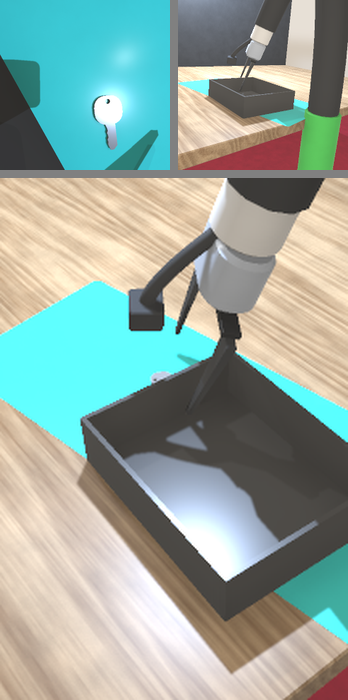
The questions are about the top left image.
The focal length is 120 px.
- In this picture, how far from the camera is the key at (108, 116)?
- about 93 millimeters
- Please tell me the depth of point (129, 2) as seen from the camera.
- about 107 millimeters
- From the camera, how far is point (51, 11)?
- about 99 millimeters
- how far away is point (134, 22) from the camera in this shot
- about 106 millimeters
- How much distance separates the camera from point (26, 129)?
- about 70 millimeters
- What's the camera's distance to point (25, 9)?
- about 97 millimeters
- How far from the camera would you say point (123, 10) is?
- about 106 millimeters
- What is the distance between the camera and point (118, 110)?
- about 94 millimeters
